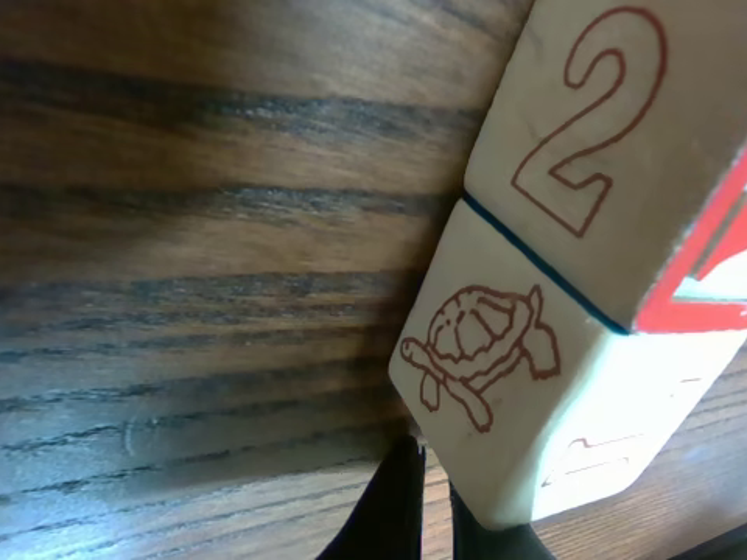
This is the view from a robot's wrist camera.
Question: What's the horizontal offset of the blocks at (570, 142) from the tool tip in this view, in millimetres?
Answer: 15 millimetres right.

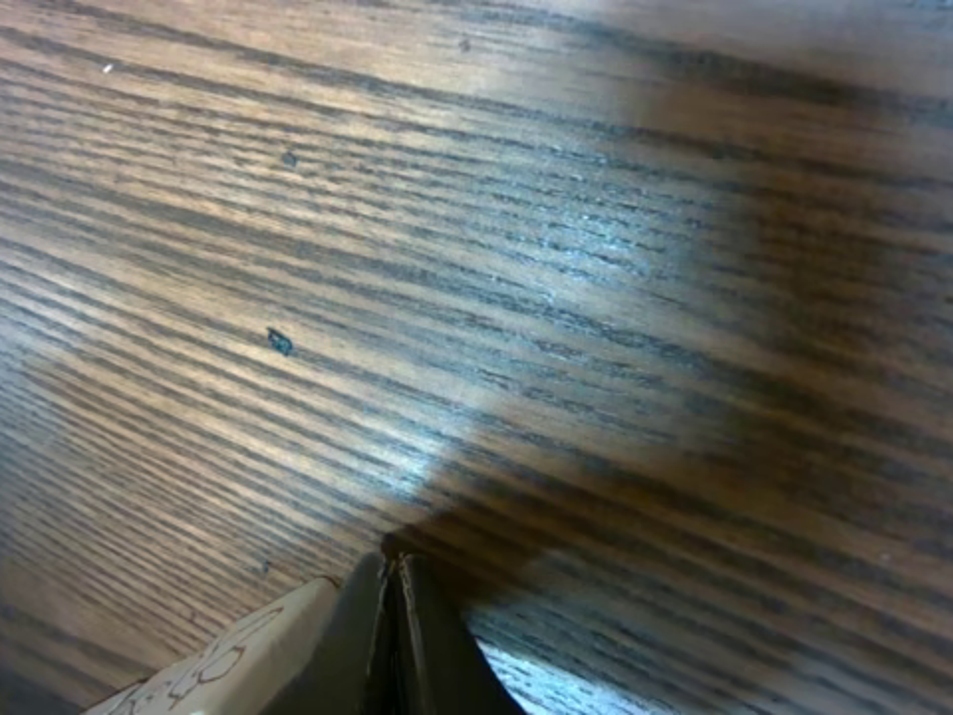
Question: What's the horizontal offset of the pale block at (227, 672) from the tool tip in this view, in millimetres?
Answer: 23 millimetres left.

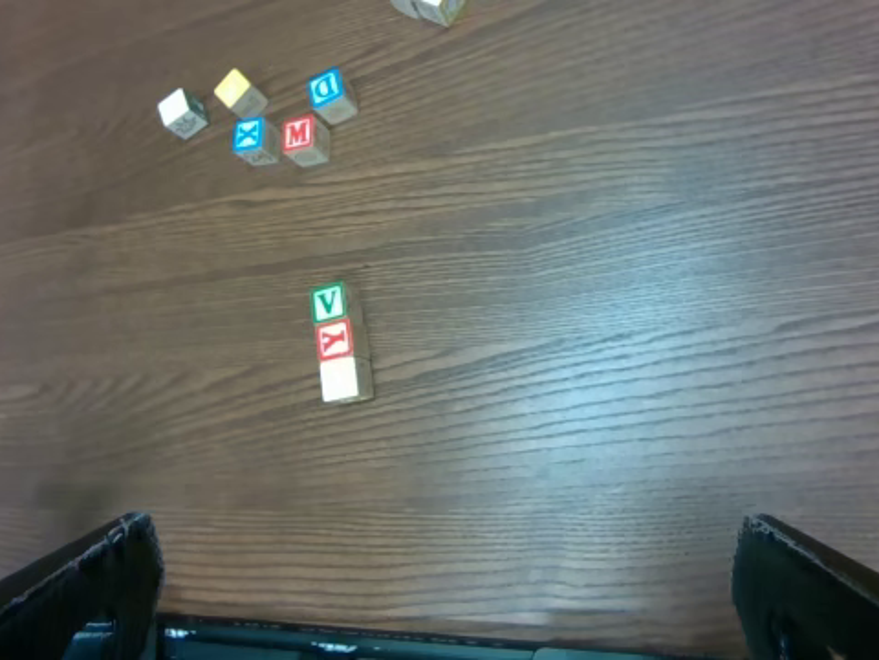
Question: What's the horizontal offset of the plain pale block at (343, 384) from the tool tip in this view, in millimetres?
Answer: 78 millimetres left.

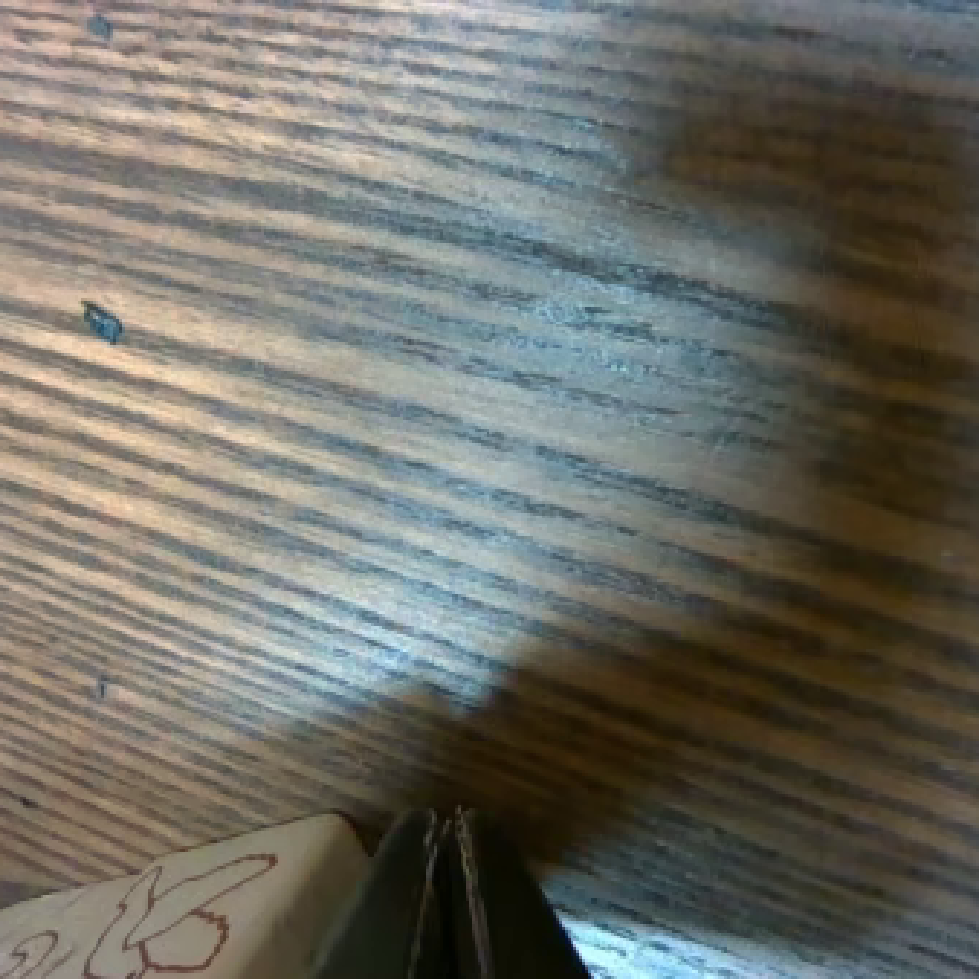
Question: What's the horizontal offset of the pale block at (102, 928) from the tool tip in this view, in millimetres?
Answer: 37 millimetres left.

